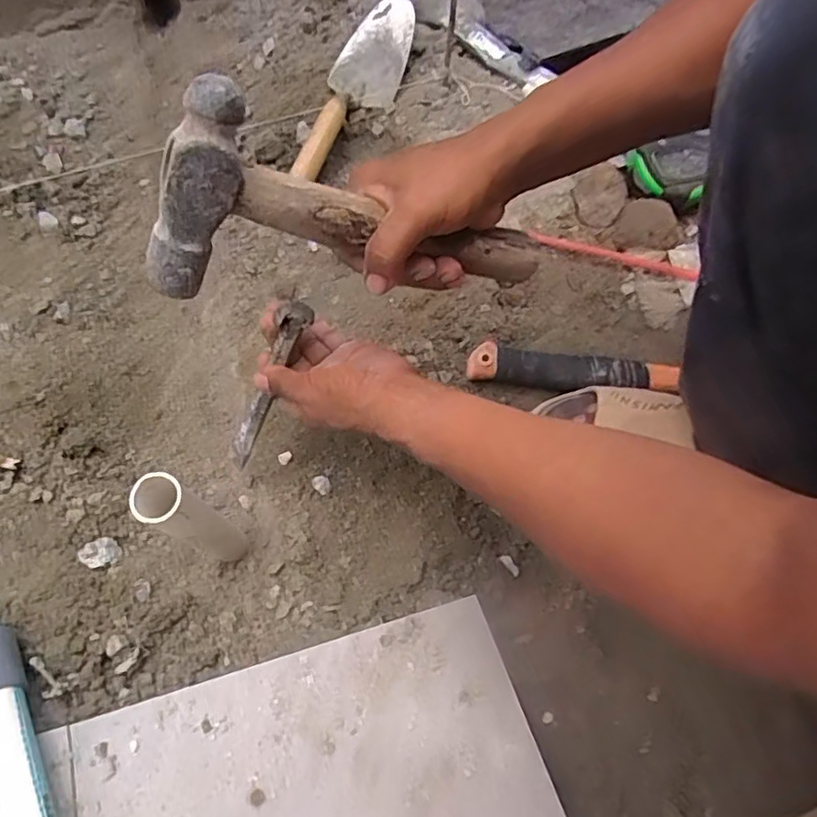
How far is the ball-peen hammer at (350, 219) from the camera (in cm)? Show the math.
Edge pixels: (145, 268), (532, 251)
Physical size parallel to the image plane ≈ 23.4 cm
Size in the image = √((532 - 145)² + (268 - 251)²) = 387 px
Focal length ≈ 610 px
Distance from the camera = focal length × physical size / size in the image = 610 × 23.4 / 387 = 36.9 cm
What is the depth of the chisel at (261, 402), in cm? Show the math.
Edge pixels: (305, 302), (233, 455)
Physical size parallel to the image plane ≈ 13.9 cm
Size in the image = √((305 - 233)² + (455 - 302)²) = 169 px
Distance from the camera = focal length × physical size / size in the image = 610 × 13.9 / 169 = 50.2 cm
